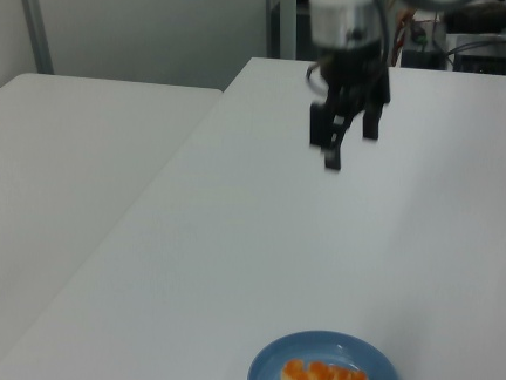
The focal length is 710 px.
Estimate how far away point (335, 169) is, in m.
0.930
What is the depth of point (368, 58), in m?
0.845
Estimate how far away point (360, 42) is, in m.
0.857
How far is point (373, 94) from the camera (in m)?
0.916
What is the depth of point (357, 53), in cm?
83.8
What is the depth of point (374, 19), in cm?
81.3
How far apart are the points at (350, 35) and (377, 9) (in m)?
0.040
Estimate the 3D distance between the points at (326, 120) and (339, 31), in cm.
10.5
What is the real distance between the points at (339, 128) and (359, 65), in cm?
8.3
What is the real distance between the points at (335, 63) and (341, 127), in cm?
8.1
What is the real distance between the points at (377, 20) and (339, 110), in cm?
11.9
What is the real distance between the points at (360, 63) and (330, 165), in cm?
13.7
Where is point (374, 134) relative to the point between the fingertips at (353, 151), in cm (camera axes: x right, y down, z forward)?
3.2, -2.6, 1.5
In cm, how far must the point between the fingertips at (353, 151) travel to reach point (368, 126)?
4.6
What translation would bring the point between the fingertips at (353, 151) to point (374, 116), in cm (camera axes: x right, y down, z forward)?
2.8, -4.7, -0.1
